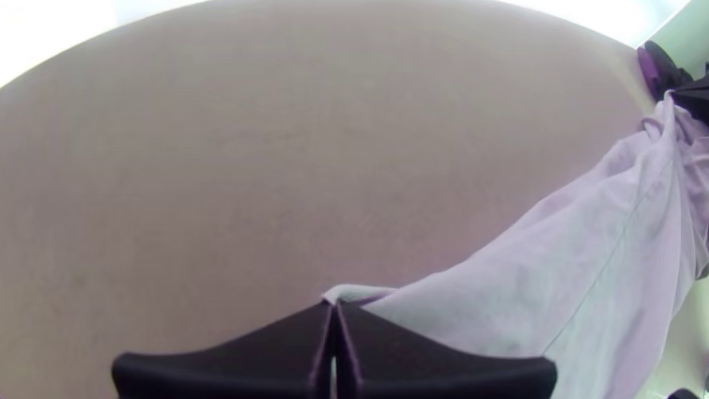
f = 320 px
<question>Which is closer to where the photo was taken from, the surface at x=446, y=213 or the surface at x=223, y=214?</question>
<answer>the surface at x=223, y=214</answer>
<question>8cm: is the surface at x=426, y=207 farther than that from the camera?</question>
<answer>yes</answer>
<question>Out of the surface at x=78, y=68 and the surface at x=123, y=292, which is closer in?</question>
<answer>the surface at x=123, y=292</answer>
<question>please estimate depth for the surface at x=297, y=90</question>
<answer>18.8cm</answer>
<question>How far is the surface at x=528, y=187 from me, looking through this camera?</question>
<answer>20.7cm</answer>
